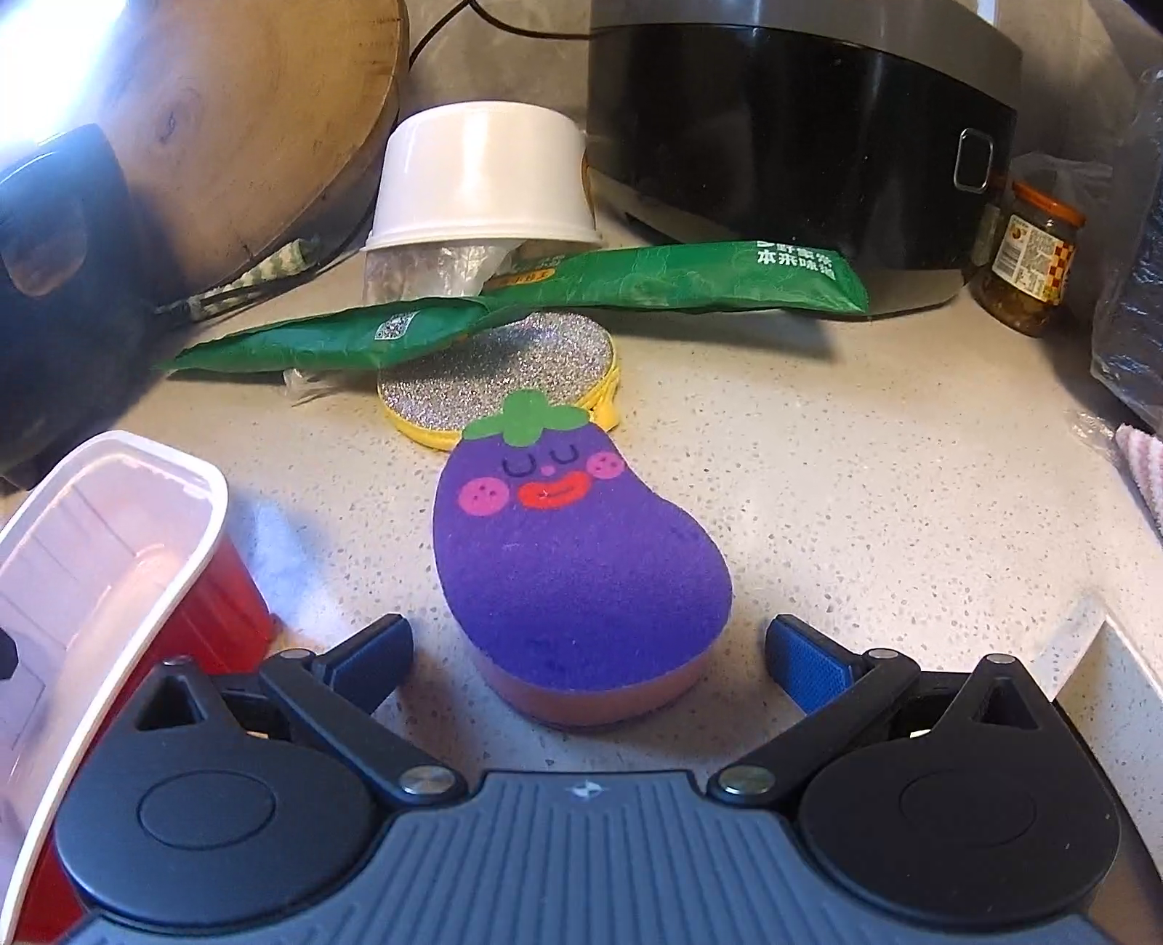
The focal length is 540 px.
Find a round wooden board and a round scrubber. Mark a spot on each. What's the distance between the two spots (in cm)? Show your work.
Round wooden board: pixel (244, 116), depth: about 27.3 cm
Round scrubber: pixel (563, 355), depth: about 23.8 cm
Gap in the image plane: about 33.7 cm
Depth gap = 27.3 - 23.8 = 3.5 cm
Total distance = sqrt(gap in the image plane^2 + depth gap^2) = sqrt(33.7^2 + 3.5^2) = 33.9 cm
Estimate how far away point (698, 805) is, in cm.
5.3
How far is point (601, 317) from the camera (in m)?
0.30
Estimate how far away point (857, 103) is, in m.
0.20
